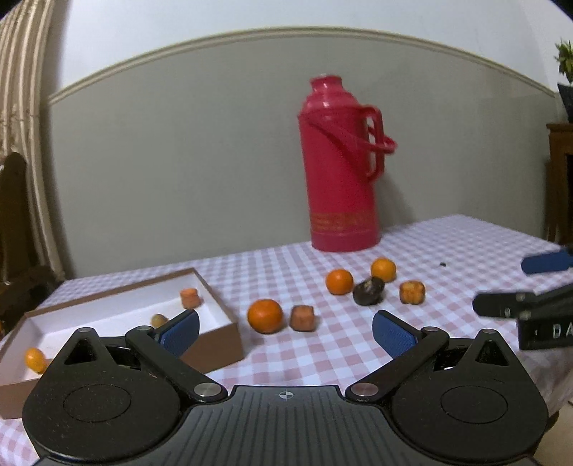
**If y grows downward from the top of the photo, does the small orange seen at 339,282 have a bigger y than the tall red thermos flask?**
Yes.

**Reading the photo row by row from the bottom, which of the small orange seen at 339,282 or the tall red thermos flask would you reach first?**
The small orange.

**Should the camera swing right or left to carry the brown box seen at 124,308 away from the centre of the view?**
Right.

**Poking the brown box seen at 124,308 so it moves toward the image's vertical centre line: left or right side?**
Left.

